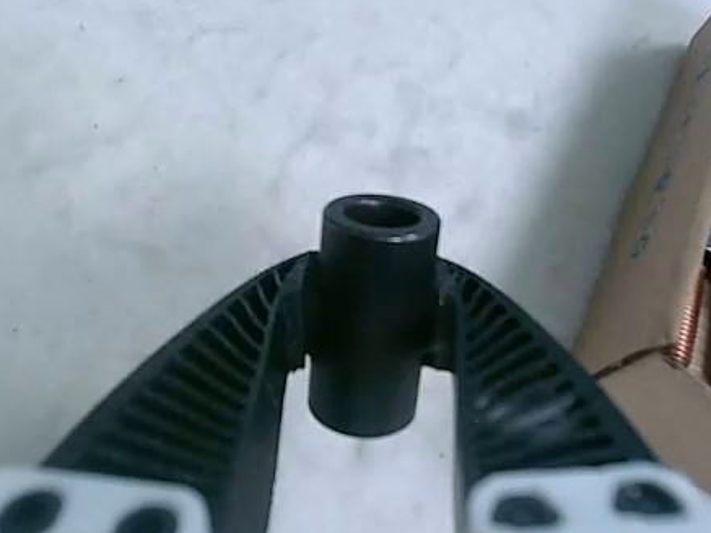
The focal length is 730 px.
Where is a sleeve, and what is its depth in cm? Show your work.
Position in the image: (375, 342)
Opposite edges: (357, 436), (390, 195)
Size in pixels = √((390 − 357)² + (436 − 195)²) = 243 px
True size ≈ 4.2 cm
Depth = focal length × true size / size in pixels = 730 × 4.2 / 243 = 12.6 cm
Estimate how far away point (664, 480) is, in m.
0.079
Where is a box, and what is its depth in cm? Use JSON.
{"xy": [700, 199], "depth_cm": 17.4}
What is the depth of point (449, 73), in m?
0.238
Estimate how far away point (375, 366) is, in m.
0.122
